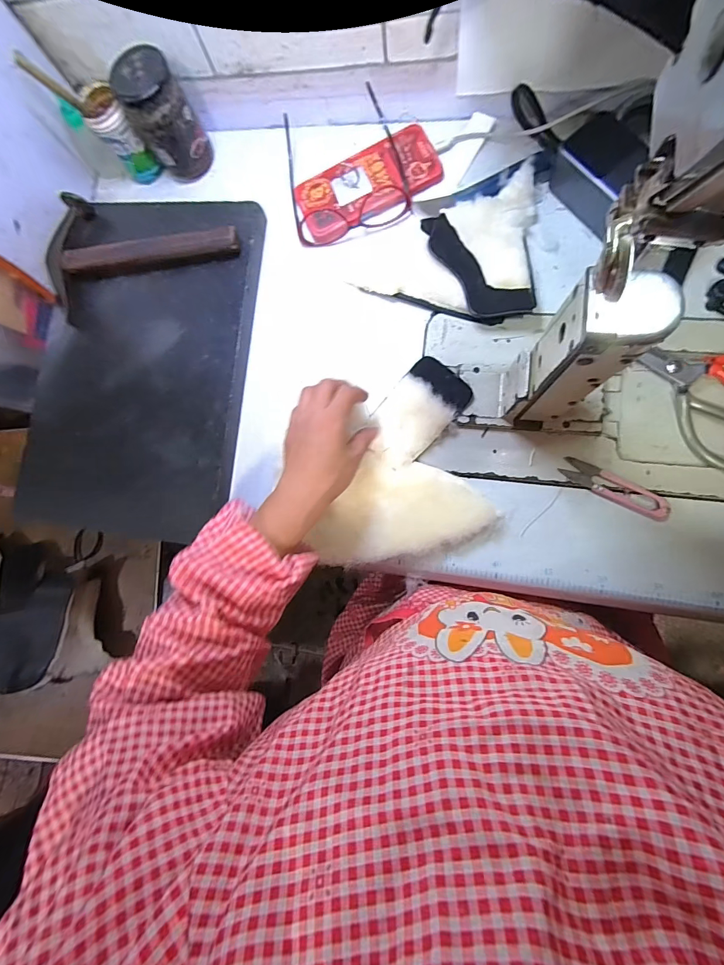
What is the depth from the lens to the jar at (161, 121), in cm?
42.1
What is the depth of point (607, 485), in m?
0.361
